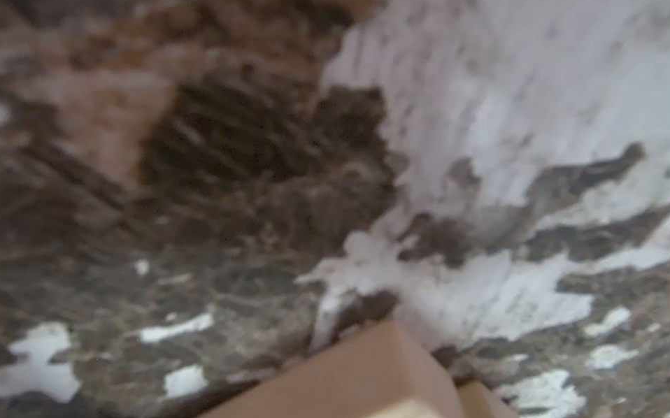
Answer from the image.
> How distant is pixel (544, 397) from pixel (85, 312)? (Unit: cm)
Around 10.7 centimetres.
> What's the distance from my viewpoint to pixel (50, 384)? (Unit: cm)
That's 7.7 centimetres.
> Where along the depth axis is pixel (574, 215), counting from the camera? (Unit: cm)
Approximately 7.4 centimetres.
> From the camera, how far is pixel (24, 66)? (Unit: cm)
About 4.3 centimetres.
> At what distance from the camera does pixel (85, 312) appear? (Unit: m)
0.067 metres, roughly.
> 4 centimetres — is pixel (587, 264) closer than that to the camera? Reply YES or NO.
NO
